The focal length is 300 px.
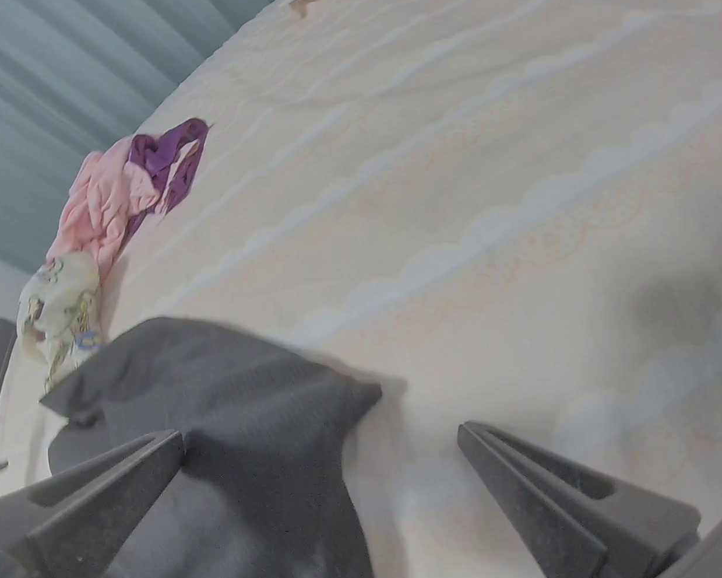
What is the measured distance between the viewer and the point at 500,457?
71 mm

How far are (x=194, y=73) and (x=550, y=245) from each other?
1.19 m

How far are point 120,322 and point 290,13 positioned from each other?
652 mm

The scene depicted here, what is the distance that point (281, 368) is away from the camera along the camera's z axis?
119mm

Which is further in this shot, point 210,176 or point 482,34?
point 210,176

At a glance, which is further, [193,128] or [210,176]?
[193,128]

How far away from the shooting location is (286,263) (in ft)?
0.55

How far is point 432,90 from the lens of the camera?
170 millimetres

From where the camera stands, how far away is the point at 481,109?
0.476 feet

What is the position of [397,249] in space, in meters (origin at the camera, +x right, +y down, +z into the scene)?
(0.016, -0.018, 0.136)

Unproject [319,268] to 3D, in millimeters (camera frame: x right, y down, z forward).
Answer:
(-21, -11, 153)

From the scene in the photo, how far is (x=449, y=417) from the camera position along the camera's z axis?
9.7 cm

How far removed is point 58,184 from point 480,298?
226.3cm

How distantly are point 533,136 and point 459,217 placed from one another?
0.06 m

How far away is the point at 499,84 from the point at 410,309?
0.14 metres

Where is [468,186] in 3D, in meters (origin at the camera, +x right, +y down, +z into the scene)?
(0.049, -0.045, 0.130)

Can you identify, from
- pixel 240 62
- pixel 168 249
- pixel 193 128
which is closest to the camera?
pixel 168 249

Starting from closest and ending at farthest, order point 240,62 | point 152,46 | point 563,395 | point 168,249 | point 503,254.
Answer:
point 563,395, point 503,254, point 168,249, point 240,62, point 152,46

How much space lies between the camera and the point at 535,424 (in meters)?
0.08

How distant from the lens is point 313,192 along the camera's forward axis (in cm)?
18.2

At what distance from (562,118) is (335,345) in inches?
5.92

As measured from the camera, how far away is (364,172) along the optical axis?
16.8 centimetres
